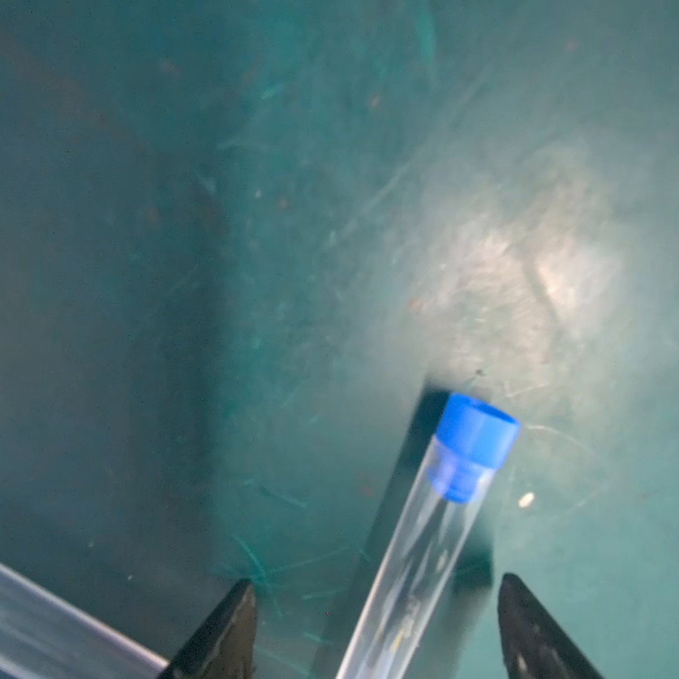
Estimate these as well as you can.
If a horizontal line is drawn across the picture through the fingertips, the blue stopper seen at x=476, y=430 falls above it.
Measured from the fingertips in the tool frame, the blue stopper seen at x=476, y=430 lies 2 centimeters to the right, 4 centimeters up and 1 centimeter forward.
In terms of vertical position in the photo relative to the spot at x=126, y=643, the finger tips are further up.
